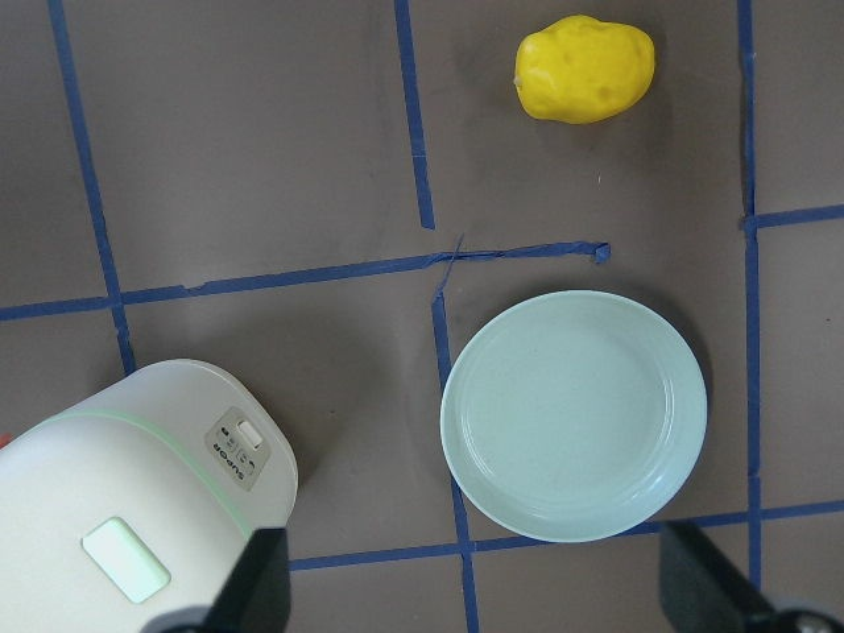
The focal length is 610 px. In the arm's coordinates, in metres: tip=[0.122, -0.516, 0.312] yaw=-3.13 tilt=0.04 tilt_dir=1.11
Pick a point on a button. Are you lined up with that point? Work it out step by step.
Button: pixel (244, 425)
Spot straight below the gripper: (450, 339)
Gap right in the image ≈ -0.139 m
Gap up in the image ≈ -0.043 m
Image right, in the arm's axes = (cos(yaw), sin(yaw)) = (cos(-3.13), sin(-3.13)) = (-1.000, -0.012)
Image up, in the arm's axes = (-sin(yaw), cos(yaw)) = (0.012, -1.000)
Move = gap right * image right + gap up * image up = -0.139 * (-1.000, -0.012) + (-0.043) * (0.012, -1.000) = (0.138, 0.045) m
Target = tip + move = (0.122, -0.516) + (0.138, 0.045) = (0.260, -0.471) m
Distance to move = sqrt(0.138^2 + 0.045^2) = 0.145 m
Lined up (within 0.02 m)? 0.145 >= 0.02, so no
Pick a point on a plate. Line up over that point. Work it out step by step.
Plate: pixel (572, 416)
Spot straight below the gripper: (450, 339)
Gap right in the image ≈ 0.093 m
Gap up in the image ≈ -0.060 m
Image right, in the arm's axes = (cos(yaw), sin(yaw)) = (cos(-3.13), sin(-3.13)) = (-1.000, -0.012)
Image up, in the arm's axes = (-sin(yaw), cos(yaw)) = (0.012, -1.000)
Move = gap right * image right + gap up * image up = 0.093 * (-1.000, -0.012) + (-0.060) * (0.012, -1.000) = (-0.094, 0.059) m
Target = tip + move = (0.122, -0.516) + (-0.094, 0.059) = (0.028, -0.457) m
Distance to move = sqrt((-0.094)^2 + 0.059^2) = 0.111 m
Lined up before moving (within 0.02 m)? 0.111 >= 0.02, so no
